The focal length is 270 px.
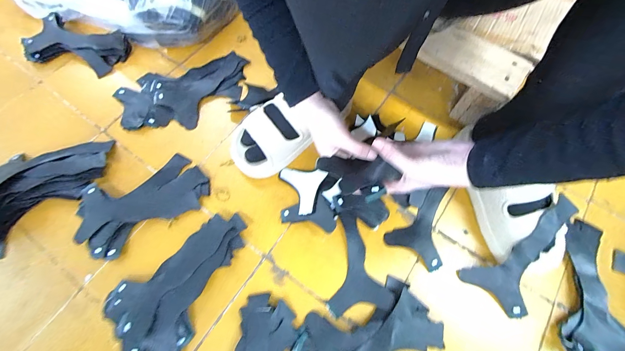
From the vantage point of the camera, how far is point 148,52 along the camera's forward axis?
0.60 m

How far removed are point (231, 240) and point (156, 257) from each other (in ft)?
0.41

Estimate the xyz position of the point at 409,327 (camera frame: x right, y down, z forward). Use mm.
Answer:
(136, 213, 380)

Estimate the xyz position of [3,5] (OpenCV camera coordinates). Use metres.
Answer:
(-0.712, -0.393, 0.624)

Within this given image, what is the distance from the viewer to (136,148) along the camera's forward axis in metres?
0.50

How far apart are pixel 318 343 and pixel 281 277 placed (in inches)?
4.09

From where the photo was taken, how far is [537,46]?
447 millimetres

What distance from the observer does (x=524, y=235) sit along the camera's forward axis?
38.4 centimetres

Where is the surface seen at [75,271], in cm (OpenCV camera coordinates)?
(-37.1, 15.1, 42.4)

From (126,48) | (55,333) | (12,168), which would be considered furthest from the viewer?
(126,48)

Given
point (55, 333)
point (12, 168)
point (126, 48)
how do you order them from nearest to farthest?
point (55, 333) < point (12, 168) < point (126, 48)

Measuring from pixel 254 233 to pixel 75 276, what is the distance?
0.28 m

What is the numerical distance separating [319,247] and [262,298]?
0.376 feet

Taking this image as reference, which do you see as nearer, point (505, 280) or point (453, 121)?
point (505, 280)

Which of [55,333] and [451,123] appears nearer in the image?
[55,333]

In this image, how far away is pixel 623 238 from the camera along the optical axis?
1.446 feet

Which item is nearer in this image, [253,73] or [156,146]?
[156,146]

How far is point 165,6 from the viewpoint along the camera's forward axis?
0.51 m

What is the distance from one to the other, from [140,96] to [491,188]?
607mm

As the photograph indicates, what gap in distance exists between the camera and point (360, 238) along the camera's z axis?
17.44 inches

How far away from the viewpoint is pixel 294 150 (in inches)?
18.34

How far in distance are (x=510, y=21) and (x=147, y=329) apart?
0.75m

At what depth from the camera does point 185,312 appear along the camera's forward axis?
0.39 meters
